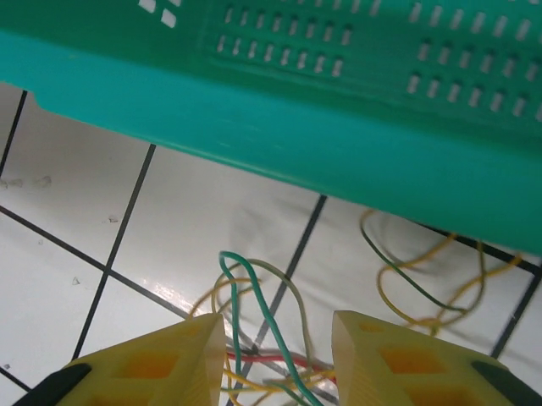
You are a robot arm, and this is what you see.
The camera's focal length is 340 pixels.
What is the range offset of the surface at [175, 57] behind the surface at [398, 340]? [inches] 3.7
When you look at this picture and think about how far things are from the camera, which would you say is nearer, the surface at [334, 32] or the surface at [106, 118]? surface at [106, 118]
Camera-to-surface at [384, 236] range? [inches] 6.3
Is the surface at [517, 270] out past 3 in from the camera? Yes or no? yes
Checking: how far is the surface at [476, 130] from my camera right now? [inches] 5.6
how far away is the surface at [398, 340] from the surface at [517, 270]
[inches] 4.4
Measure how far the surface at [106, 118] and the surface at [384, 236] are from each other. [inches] 5.1
